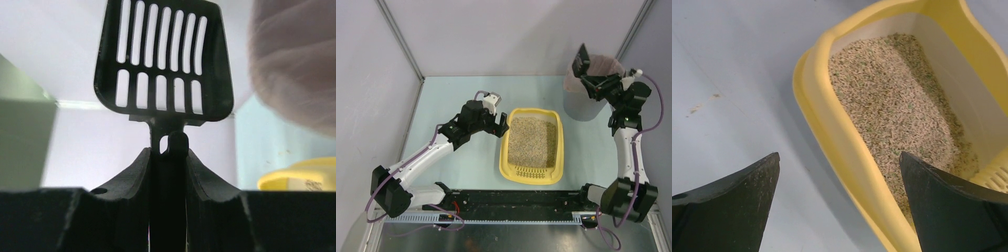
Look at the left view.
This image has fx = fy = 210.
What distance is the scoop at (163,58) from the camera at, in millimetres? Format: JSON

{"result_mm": 173}

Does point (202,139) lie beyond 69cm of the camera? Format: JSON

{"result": true}

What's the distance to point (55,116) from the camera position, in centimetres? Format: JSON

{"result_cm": 107.0}

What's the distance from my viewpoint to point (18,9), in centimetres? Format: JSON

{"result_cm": 53.4}

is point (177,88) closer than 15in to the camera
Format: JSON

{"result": true}

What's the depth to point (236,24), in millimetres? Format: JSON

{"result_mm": 509}

